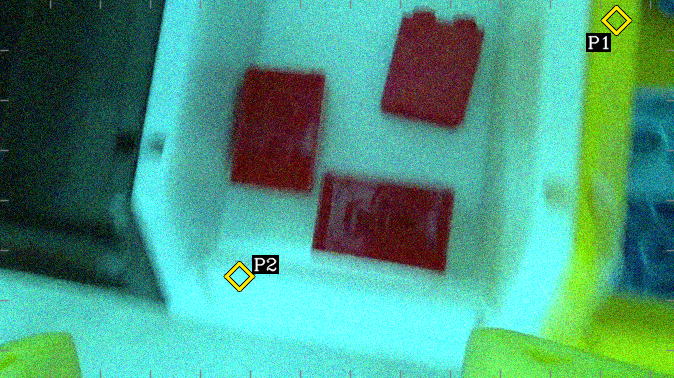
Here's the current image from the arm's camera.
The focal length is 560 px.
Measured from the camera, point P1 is 5.6 in away.
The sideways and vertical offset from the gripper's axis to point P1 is 3.6 in to the right and 1.5 in up.
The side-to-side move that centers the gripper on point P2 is 0.4 in to the left.
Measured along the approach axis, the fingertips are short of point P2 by 3.3 in.
